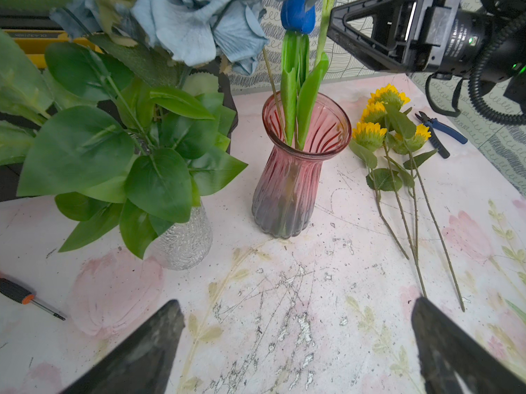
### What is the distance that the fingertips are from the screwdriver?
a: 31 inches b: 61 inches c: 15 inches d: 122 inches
c

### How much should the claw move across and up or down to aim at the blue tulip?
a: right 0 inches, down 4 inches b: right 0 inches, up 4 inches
b

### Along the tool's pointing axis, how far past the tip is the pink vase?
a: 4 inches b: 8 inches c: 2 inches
b

